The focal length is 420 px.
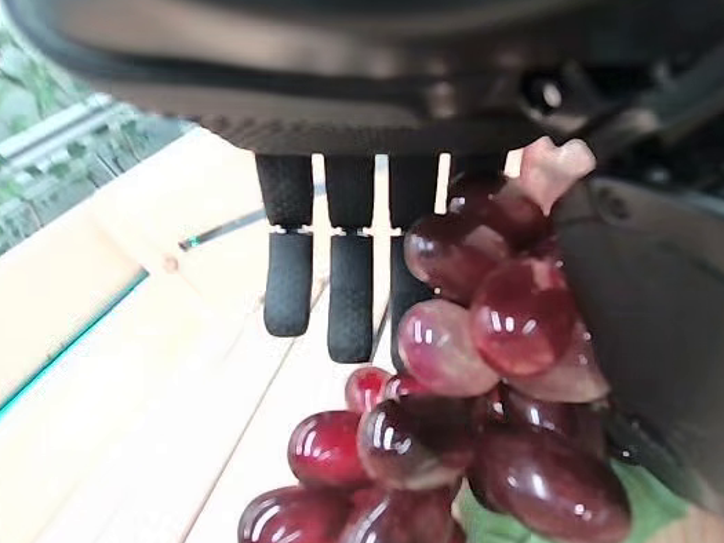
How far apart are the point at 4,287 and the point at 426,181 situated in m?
0.333

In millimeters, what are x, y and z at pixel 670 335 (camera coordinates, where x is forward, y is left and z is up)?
(63, -48, -10)

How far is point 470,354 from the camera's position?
91mm

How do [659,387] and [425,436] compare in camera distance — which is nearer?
[659,387]

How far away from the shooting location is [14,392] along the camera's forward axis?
29.2cm

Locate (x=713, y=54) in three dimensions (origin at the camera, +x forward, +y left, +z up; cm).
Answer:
(5.0, -4.2, 2.6)

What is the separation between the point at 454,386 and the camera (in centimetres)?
9.5

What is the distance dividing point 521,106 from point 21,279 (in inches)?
14.77

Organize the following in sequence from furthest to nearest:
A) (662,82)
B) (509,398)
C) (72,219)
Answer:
(72,219) > (509,398) > (662,82)

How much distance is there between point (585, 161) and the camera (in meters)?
0.088

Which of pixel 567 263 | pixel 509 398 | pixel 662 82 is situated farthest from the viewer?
pixel 509 398

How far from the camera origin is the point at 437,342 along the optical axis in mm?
95

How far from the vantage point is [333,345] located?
136mm

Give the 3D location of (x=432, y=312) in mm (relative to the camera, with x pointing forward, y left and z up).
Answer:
(100, -17, -10)

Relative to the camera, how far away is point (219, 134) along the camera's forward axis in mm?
76

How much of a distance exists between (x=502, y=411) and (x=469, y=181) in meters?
0.062

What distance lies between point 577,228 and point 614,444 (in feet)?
0.212

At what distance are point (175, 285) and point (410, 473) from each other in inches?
12.71

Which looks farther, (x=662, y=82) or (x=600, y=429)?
(x=600, y=429)

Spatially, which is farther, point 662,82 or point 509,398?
point 509,398

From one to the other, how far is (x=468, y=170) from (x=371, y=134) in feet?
0.146

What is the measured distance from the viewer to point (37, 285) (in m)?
0.320

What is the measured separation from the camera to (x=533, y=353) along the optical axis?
83 millimetres
